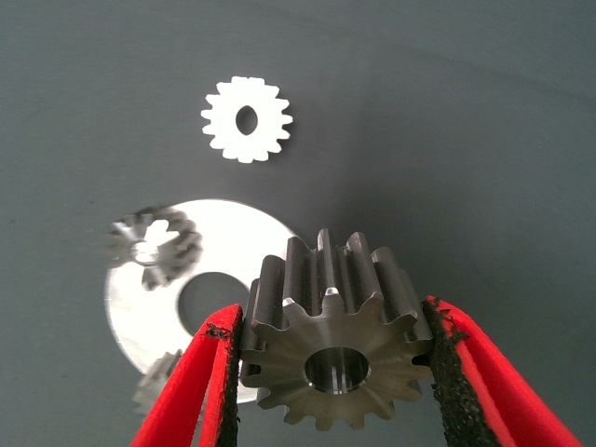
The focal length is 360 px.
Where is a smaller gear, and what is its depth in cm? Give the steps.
Position in the image: (160, 239)
Endpoints: (113, 249), (198, 249)
Apparent size = 198 − 113 = 85 px
True size ≈ 4.8 cm
Distance from the camera = focal length × true size / apparent size = 360 × 4.8 / 85 = 20.3 cm
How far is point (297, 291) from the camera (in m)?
0.082
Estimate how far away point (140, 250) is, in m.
0.201
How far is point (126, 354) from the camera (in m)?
0.223
